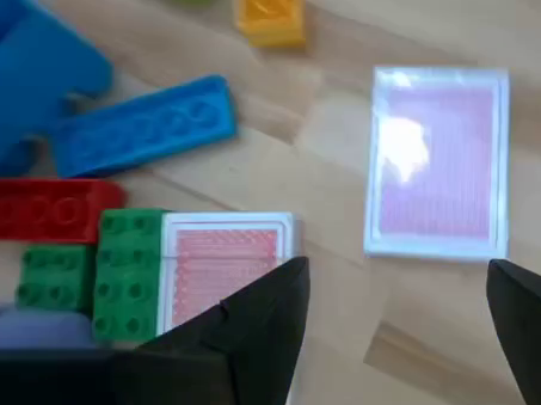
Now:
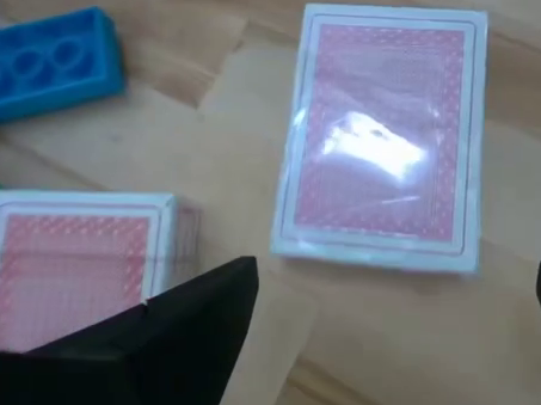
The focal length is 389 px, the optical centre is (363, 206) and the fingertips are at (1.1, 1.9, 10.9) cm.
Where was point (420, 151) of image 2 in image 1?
[464, 176]
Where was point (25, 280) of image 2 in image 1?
[195, 275]
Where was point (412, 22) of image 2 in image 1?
[454, 83]
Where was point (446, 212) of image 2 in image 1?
[483, 220]
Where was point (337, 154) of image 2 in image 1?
[405, 181]
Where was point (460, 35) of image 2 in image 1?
[489, 92]
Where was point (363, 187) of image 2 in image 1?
[425, 203]
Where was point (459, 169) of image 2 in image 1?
[492, 189]
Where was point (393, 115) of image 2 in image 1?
[443, 152]
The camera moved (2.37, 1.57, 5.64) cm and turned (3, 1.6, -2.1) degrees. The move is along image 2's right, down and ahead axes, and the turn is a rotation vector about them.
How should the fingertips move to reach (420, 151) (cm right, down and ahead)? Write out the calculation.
In image 1: (464, 176)
Lens distortion: small
Without the rotation = (464, 176) rotated by (-3, -1.6, 2.1) degrees = (453, 200)
Shift in y = 200 - 151 = 49 px
Pixels from centre = 200 - 206 = -6 px
Depth = (focal length · move down - pixels from centre · move ahead) / shift = (389 · 1.57 - (-6) · 5.64) / 49 = (610.73 - (-33.84)) / 49 = 644.57 / 49 = 13.2 cm
Right of the camera = (x - centre x) · depth / focal length = (420 - 363) · 13.2 / 389 = 1.9 cm
Down from the camera = (y - centre y) · depth / focal length = (151 - 206) · 13.2 / 389 = -1.9 cm
From the fingertips = (right, down, depth) - fingertips = (1.9, -1.9, 13.2) - (1.1, 1.9, 10.9) = (0.8, -3.8, 2.3) cm
Between the fingers? no
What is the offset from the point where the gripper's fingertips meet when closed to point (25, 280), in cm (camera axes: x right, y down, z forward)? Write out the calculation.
In image 1: (195, 275)
Lens distortion: small
Without the rotation = (195, 275) rotated by (-3, -1.6, 2.1) degrees = (177, 291)
Shift in x = 177 - 25 = 152 px
Pixels from centre = 177 - 363 = -186 px
Depth = (focal length · move right - pixels from centre · move ahead) / shift = (389 · 2.37 - (-186) · 5.64) / 152 = (921.93 - (-1049.04)) / 152 = 1970.97 / 152 = 13.0 cm
Right of the camera = (x - centre x) · depth / focal length = (25 - 363) · 13.0 / 389 = -11.3 cm
Down from the camera = (y - centre y) · depth / focal length = (280 - 206) · 13.0 / 389 = 2.5 cm
From the fingertips = (right, down, depth) - fingertips = (-11.3, 2.5, 13.0) - (1.1, 1.9, 10.9) = (-12.4, 0.6, 2.1) cm
Between the fingers? no
